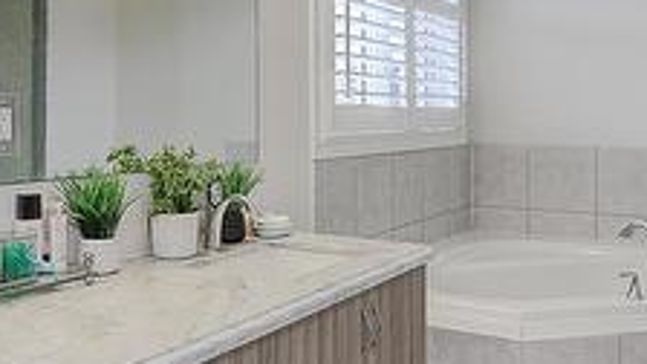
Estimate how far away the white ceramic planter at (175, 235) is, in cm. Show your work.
Edge pixels: (149, 235), (201, 235)
Actual size ≈ 12.9 cm
Size in the image = 201 - 149 = 52 px
Focal length ≈ 780 px
Depth = focal length * actual size / size in the image = 780 * 12.9 / 52 = 193.5 cm
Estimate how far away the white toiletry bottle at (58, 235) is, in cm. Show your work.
Edge pixels: (58, 198), (58, 272)
Actual size ≈ 15.9 cm
Size in the image = 272 - 198 = 74 px
Depth = focal length * actual size / size in the image = 780 * 15.9 / 74 = 167.6 cm
